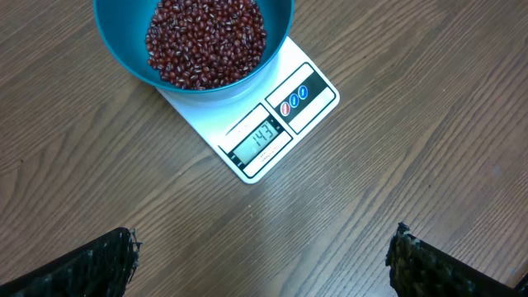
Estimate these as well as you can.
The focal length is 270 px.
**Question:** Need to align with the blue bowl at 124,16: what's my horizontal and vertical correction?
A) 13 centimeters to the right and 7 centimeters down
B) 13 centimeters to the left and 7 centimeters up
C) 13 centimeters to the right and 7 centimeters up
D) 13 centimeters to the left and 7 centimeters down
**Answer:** B)

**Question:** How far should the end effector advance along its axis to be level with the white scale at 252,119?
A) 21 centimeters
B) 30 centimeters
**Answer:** A)

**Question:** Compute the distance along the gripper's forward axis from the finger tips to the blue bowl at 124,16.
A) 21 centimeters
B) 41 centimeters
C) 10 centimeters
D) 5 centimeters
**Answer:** A)

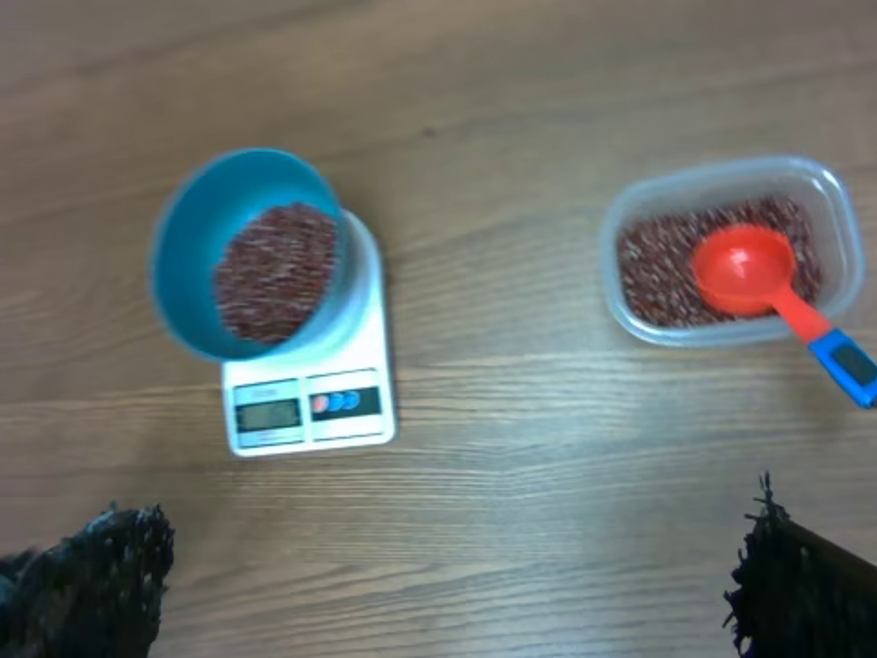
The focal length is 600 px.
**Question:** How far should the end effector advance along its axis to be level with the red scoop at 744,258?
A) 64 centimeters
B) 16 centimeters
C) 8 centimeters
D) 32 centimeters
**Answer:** D)

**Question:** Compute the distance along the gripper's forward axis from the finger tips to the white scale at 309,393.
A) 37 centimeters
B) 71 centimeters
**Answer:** A)

